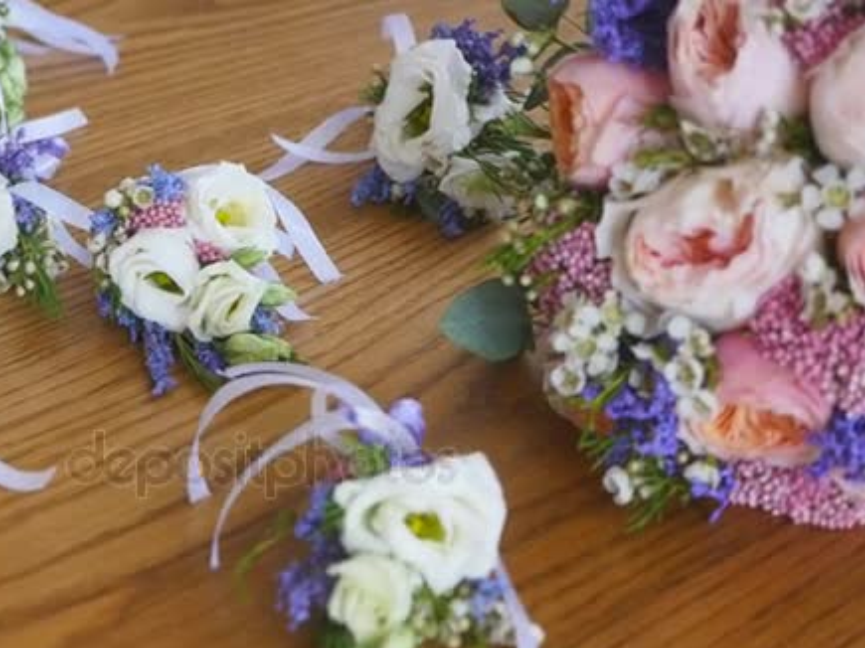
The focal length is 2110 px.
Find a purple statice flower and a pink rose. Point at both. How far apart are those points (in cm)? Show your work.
Purple statice flower: pixel (313, 567), depth ≈ 70.0 cm
Pink rose: pixel (708, 241), depth ≈ 69.0 cm
Gap in the image plane ≈ 16.8 cm
Depth gap = 70.0 - 69.0 = 1.0 cm
Total distance = √(gap in the image plane² + depth gap²) = √(16.8² + 1.0²) = 16.8 cm
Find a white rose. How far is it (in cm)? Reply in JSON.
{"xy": [428, 517], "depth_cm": 69.7}
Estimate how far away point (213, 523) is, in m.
0.75
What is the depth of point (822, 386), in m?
0.69
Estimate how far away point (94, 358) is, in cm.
81.6
